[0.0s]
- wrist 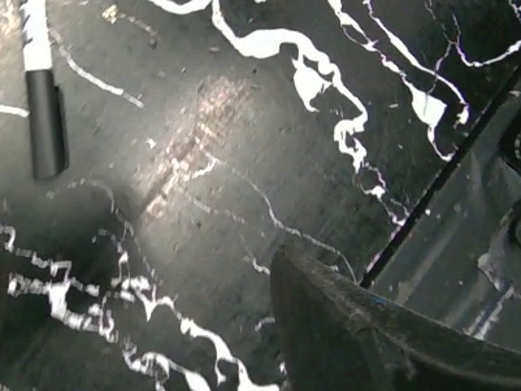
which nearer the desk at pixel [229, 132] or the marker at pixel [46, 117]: The marker
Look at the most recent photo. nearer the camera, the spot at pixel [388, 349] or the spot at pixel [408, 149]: The spot at pixel [388, 349]
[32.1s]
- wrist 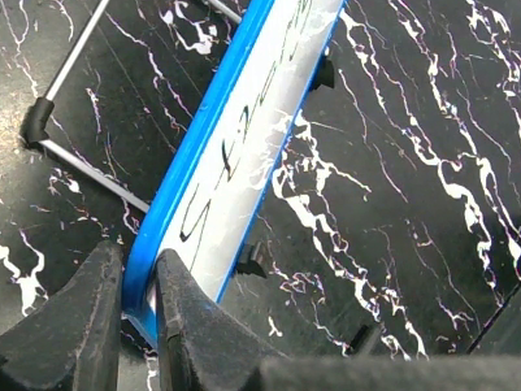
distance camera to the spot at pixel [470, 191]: 0.519m
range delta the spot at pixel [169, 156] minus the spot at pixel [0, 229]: 0.067m
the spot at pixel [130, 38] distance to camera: 0.343m
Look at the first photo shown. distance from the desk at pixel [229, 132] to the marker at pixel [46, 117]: 0.077m
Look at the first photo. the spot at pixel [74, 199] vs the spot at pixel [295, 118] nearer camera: The spot at pixel [74, 199]
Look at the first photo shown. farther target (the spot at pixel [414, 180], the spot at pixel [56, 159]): The spot at pixel [414, 180]
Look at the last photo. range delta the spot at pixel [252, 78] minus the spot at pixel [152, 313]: 0.036m
